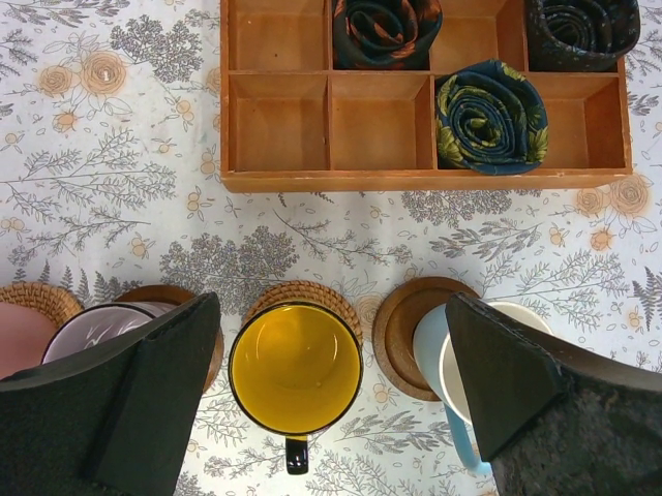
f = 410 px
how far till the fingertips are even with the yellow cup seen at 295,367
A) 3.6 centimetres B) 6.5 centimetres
B
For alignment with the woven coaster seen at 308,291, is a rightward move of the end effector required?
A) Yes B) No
B
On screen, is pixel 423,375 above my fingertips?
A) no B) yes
A
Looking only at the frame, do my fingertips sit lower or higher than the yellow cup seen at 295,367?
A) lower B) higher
B
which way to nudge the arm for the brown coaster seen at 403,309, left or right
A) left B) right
B
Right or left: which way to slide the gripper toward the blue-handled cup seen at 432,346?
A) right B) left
A
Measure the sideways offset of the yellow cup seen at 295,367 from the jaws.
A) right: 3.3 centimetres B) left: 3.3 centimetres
B
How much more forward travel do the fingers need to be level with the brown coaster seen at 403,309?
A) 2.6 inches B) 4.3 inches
B
